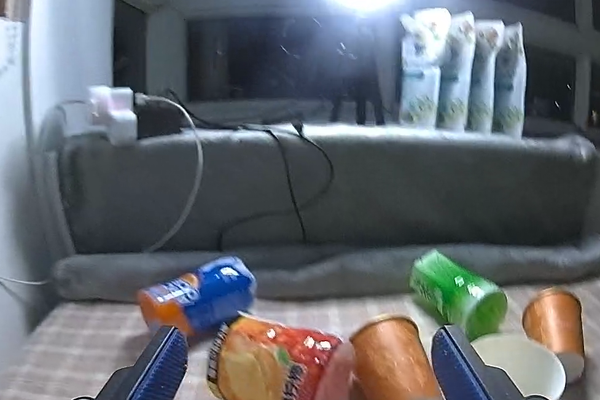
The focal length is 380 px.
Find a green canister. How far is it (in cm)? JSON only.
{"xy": [465, 298], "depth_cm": 37.1}
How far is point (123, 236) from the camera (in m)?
0.481
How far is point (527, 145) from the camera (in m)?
0.491
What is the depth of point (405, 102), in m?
0.663
